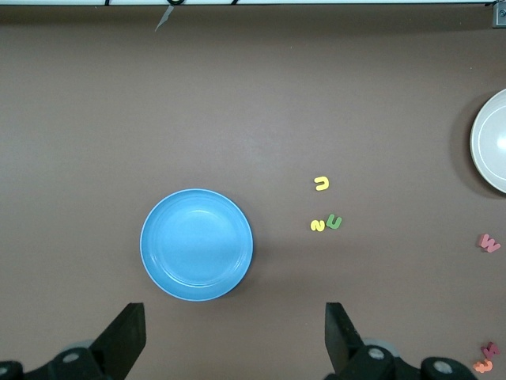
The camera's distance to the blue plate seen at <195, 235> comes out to 21.9 in.
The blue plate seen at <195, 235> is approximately 7.8 in in width.
